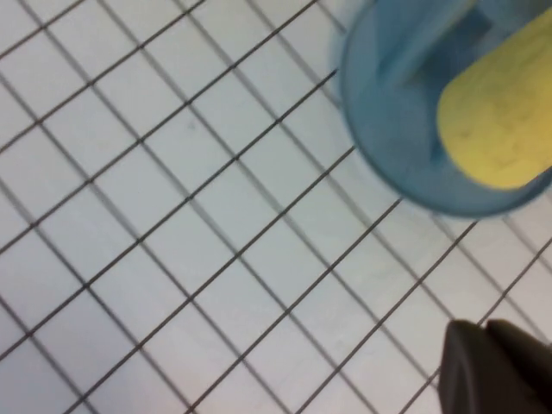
Operator: How much deeper does pixel 435,203 sit in the image than pixel 465,371 (centimetres)?
Robot: 26.9
